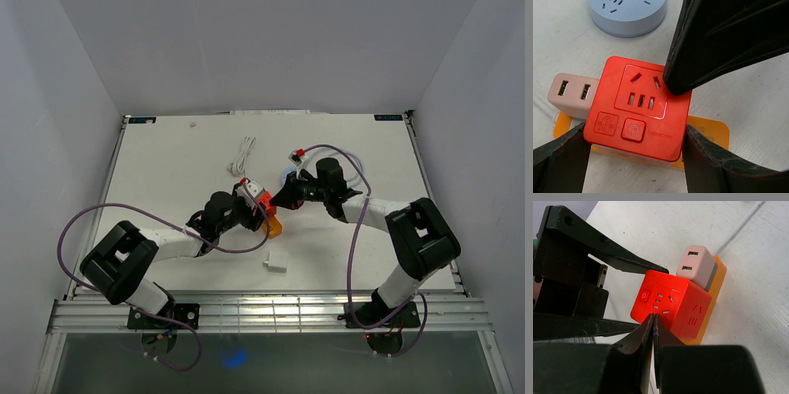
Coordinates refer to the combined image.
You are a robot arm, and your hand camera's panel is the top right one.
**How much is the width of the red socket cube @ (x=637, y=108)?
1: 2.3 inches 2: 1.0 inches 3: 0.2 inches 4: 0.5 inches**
1: 2.3 inches

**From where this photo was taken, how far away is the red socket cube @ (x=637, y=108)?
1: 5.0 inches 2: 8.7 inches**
1: 5.0 inches

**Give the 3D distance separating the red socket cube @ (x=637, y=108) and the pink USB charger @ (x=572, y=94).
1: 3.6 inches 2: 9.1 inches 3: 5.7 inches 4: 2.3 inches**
4: 2.3 inches

